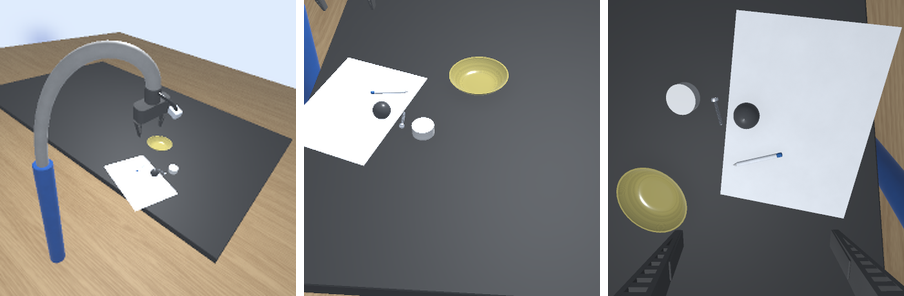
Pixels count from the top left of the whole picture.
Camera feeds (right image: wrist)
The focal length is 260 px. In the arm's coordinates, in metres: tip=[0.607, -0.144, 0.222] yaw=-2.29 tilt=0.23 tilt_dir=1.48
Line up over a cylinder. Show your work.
Cylinder: pixel (683, 98)
Spot straight below the gripper: (778, 127)
Gap right in the picture: about -0.146 m
Gap up in the picture: about 0.045 m
Picture right, in the arm's axes = (cos(yaw), sin(yaw)) = (cos(-2.29), sin(-2.29)) = (-0.659, -0.752)
Picture up, in the arm's axes = (-sin(yaw), cos(yaw)) = (0.752, -0.659)
Move = gap right * picture right + gap up * picture up = -0.146 * (-0.659, -0.752) + 0.045 * (0.752, -0.659) = (0.130, 0.080) m
Goal = tip + move = (0.607, -0.144) + (0.130, 0.080) = (0.737, -0.064) m
Distance to move = sqrt(0.130^2 + 0.080^2) = 0.153 m
Lined up before the move (within 0.02 m)? 0.153 >= 0.02, so no
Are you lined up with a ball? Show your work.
Ball: pixel (746, 115)
Spot straight below the gripper: (778, 127)
Gap right in the picture: about -0.044 m
Gap up in the picture: about 0.028 m
Picture right, in the arm's axes = (cos(yaw), sin(yaw)) = (cos(-2.29), sin(-2.29)) = (-0.659, -0.752)
Picture up, in the arm's axes = (-sin(yaw), cos(yaw)) = (0.752, -0.659)
Move = gap right * picture right + gap up * picture up = -0.044 * (-0.659, -0.752) + 0.028 * (0.752, -0.659) = (0.050, 0.015) m
Goal = tip + move = (0.607, -0.144) + (0.050, 0.015) = (0.657, -0.129) m
Distance to move = sqrt(0.050^2 + 0.015^2) = 0.052 m
Lined up (within 0.02 m)? 0.052 >= 0.02, so no
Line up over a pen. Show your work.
Pen: pixel (758, 159)
Spot straight below the gripper: (778, 127)
Gap right in the picture: about -0.029 m
Gap up in the picture: about -0.055 m
Picture right, in the arm's axes = (cos(yaw), sin(yaw)) = (cos(-2.29), sin(-2.29)) = (-0.659, -0.752)
Picture up, in the arm's axes = (-sin(yaw), cos(yaw)) = (0.752, -0.659)
Move = gap right * picture right + gap up * picture up = -0.029 * (-0.659, -0.752) + (-0.055) * (0.752, -0.659) = (-0.022, 0.058) m
Goal = tip + move = (0.607, -0.144) + (-0.022, 0.058) = (0.585, -0.086) m
Distance to move = sqrt((-0.022)^2 + 0.058^2) = 0.062 m
Lined up before the move (within 0.02 m)? 0.062 >= 0.02, so no
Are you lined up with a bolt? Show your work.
Bolt: pixel (717, 110)
Spot straight below the gripper: (778, 127)
Gap right in the picture: about -0.097 m
Gap up in the picture: about 0.026 m
Picture right, in the arm's axes = (cos(yaw), sin(yaw)) = (cos(-2.29), sin(-2.29)) = (-0.659, -0.752)
Picture up, in the arm's axes = (-sin(yaw), cos(yaw)) = (0.752, -0.659)
Move = gap right * picture right + gap up * picture up = -0.097 * (-0.659, -0.752) + 0.026 * (0.752, -0.659) = (0.083, 0.056) m
Goal = tip + move = (0.607, -0.144) + (0.083, 0.056) = (0.690, -0.088) m
Distance to move = sqrt(0.083^2 + 0.056^2) = 0.100 m
Lined up (within 0.02 m)? 0.100 >= 0.02, so no
